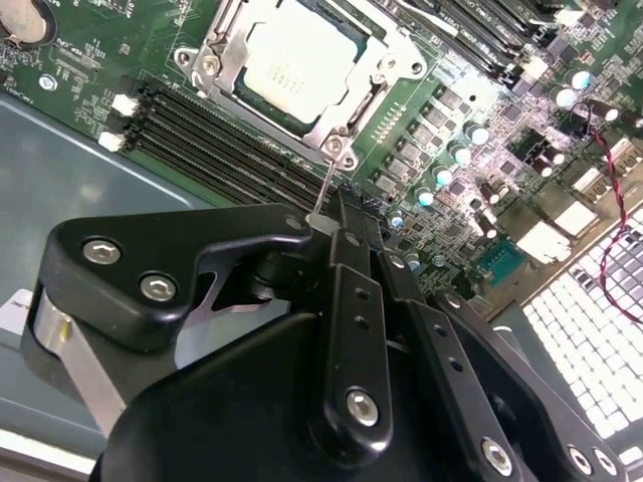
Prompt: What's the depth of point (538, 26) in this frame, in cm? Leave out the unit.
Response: 16.9

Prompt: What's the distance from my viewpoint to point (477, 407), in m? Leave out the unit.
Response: 0.073

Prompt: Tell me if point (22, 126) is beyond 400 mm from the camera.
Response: No.

